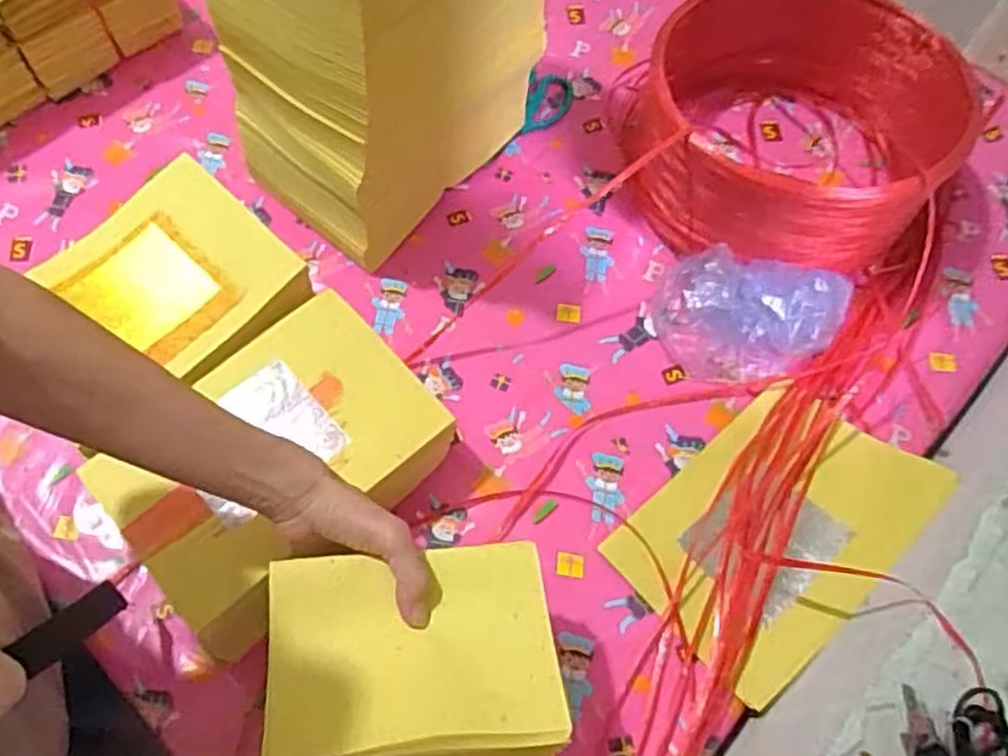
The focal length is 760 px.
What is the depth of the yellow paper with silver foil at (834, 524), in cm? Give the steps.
Edges: (737, 698), (957, 478)
Physical size ≈ 24.1 cm
Size in the image = √((957 - 737)² + (698 - 478)²) = 311 px
Depth = focal length · physical size / size in the image = 760 · 24.1 / 311 = 58.9 cm
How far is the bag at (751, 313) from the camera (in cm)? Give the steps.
Edges: (649, 306), (850, 306)
Physical size ≈ 17.1 cm
Size in the image = 850 - 649 = 201 px
Depth = focal length · physical size / size in the image = 760 · 17.1 / 201 = 64.7 cm
